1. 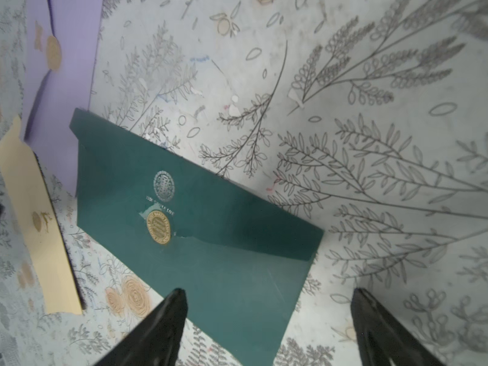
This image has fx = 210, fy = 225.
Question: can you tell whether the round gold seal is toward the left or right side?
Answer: Left

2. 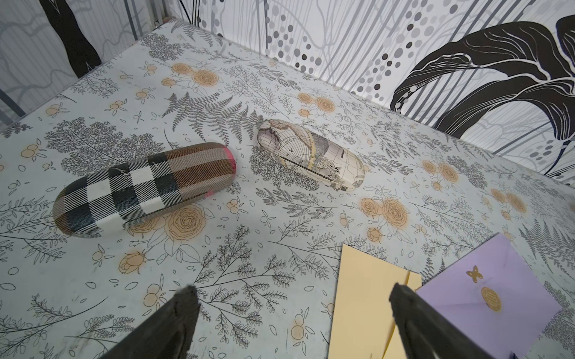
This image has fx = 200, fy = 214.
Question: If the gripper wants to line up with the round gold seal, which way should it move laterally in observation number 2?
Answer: Right

